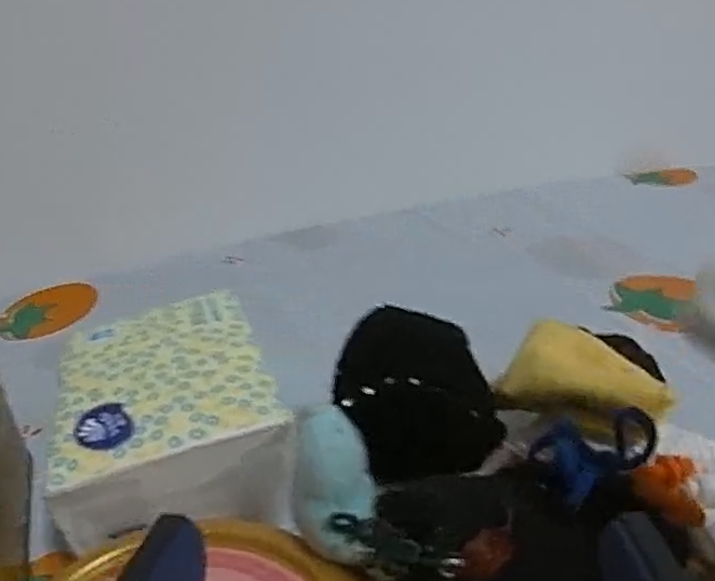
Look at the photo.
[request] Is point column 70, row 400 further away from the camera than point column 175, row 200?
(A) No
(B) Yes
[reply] (A) No
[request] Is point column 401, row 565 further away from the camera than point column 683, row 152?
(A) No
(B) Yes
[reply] (A) No
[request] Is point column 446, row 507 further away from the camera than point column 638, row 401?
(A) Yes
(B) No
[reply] (B) No
